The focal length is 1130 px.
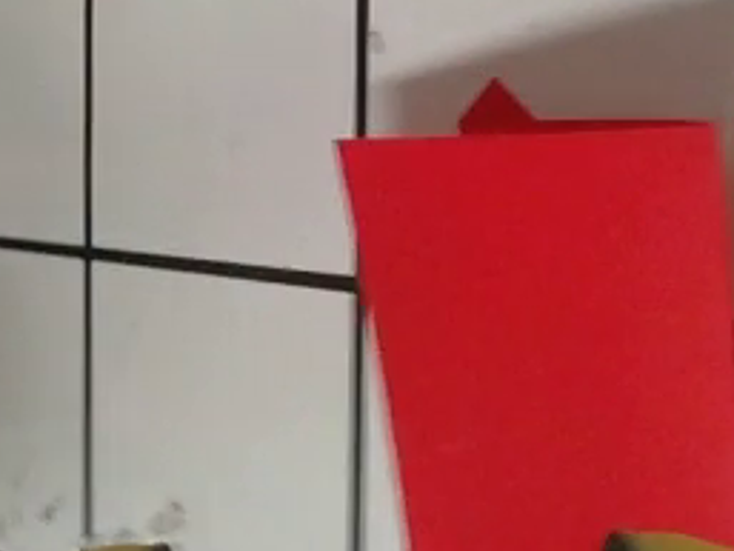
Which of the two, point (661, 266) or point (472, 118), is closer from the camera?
point (661, 266)

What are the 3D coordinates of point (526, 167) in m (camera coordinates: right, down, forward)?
(0.029, -0.020, 0.204)

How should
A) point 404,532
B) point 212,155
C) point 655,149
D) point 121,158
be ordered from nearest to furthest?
point 655,149 → point 404,532 → point 212,155 → point 121,158

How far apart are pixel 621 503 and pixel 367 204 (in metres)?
0.077

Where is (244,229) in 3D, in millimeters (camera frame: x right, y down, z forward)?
(-31, -12, 285)

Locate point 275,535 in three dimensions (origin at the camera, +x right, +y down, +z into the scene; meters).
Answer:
(-0.023, 0.064, 0.287)

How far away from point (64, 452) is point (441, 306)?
15.7cm

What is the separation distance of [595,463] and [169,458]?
0.445 ft

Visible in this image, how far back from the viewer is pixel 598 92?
221 millimetres

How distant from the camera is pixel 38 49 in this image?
1.086 feet

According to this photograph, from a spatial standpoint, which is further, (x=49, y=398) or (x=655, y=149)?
(x=49, y=398)

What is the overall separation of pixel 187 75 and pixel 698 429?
163 millimetres

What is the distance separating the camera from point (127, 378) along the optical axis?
31.8 centimetres

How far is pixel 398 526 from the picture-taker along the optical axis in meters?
0.262

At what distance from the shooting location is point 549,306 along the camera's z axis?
0.694 ft

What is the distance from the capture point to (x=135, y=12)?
30.3cm

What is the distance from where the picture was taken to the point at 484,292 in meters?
0.221

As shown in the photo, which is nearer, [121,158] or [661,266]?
[661,266]

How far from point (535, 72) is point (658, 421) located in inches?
2.94

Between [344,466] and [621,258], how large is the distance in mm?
101

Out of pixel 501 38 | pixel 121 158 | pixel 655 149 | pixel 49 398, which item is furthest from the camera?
pixel 49 398

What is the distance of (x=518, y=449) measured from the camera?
0.228 metres

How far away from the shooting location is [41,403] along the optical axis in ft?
1.129
